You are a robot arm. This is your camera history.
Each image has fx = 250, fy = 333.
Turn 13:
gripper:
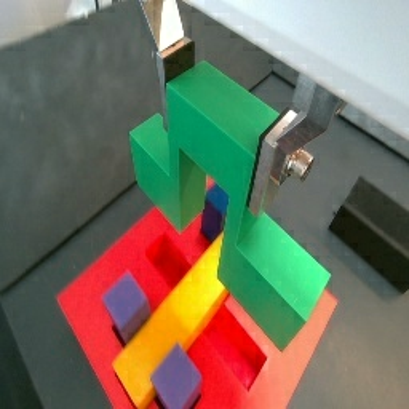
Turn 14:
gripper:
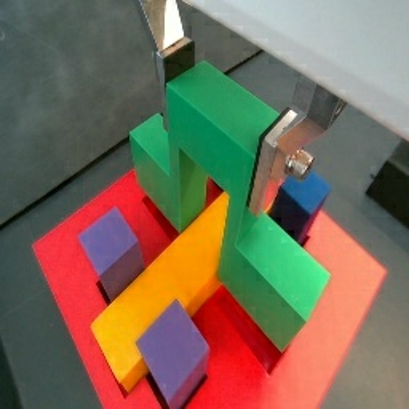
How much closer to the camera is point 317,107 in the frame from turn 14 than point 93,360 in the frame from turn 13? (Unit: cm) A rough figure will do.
16 cm
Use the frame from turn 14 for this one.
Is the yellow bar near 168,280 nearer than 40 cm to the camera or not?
yes
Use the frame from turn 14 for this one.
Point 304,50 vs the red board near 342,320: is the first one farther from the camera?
no
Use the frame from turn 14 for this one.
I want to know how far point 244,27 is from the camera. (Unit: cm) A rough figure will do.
8 cm
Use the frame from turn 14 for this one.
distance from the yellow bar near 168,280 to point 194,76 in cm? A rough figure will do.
11 cm
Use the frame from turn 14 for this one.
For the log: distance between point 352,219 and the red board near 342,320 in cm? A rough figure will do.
15 cm
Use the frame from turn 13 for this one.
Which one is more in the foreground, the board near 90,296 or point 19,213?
the board near 90,296
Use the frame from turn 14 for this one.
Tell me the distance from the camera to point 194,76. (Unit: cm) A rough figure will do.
15 cm
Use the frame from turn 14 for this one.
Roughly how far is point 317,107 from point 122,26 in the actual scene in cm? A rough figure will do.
35 cm
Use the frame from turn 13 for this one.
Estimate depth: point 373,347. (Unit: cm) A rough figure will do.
32 cm
